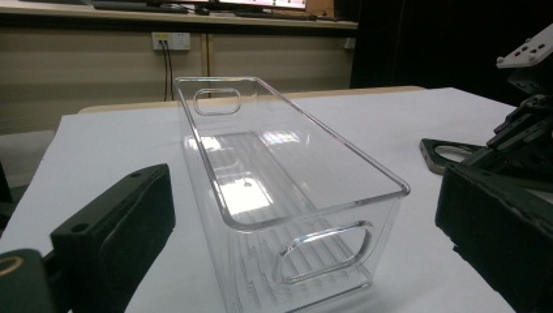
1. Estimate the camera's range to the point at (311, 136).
234 mm
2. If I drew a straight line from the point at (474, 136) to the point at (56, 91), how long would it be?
1528 mm
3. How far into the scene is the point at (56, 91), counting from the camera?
1237 mm
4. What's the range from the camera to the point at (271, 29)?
1201 mm
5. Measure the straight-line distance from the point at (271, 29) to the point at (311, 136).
1101 mm
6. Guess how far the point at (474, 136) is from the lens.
423 mm
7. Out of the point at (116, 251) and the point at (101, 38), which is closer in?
the point at (116, 251)
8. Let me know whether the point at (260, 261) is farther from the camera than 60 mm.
yes
